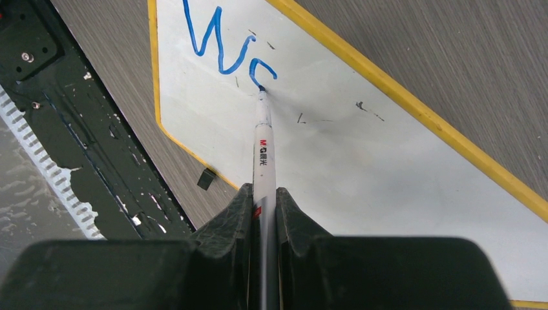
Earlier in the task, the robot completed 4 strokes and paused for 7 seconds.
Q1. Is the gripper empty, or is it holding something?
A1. Holding something

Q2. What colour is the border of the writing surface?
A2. The border of the writing surface is yellow.

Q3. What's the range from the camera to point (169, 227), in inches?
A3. 13.5

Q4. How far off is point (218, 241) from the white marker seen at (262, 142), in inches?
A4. 2.6

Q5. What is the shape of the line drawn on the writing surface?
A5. The drawn line is wavy, with several curved peaks and dips.

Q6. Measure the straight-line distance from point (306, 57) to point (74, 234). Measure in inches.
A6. 14.7

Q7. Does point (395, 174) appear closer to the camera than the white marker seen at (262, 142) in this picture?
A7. Nope.

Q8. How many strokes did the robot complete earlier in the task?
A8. The robot completed 4 strokes earlier in the task.

